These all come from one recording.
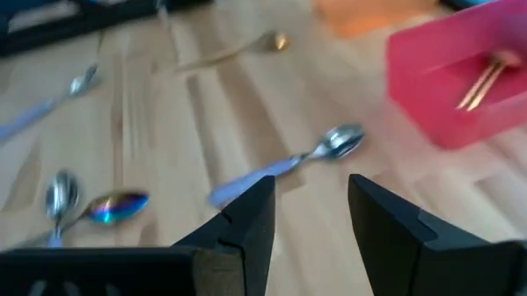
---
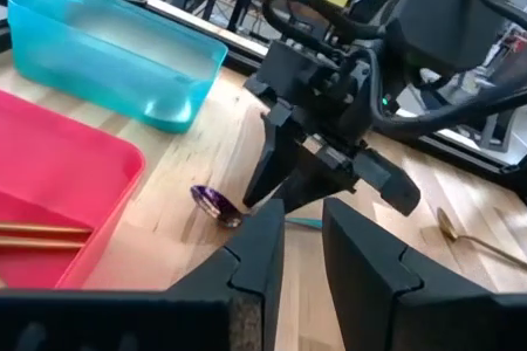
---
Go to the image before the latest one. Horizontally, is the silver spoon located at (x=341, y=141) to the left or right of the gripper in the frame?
Right
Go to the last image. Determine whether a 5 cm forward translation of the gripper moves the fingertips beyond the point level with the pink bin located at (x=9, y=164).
No
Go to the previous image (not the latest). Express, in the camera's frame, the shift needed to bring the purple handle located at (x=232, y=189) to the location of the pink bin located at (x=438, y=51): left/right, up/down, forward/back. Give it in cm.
Right: 23.6 cm, up: 15.5 cm, forward: 6.3 cm
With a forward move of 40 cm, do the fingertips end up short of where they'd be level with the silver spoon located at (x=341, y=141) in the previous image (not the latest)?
No
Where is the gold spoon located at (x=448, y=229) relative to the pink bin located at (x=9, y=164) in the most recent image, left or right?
Right
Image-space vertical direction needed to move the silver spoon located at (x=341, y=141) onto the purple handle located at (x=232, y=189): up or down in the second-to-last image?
Down
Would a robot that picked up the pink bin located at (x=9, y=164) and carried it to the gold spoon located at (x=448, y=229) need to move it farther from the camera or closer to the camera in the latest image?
Farther
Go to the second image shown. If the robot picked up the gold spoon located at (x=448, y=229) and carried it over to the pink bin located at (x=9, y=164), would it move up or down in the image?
Up
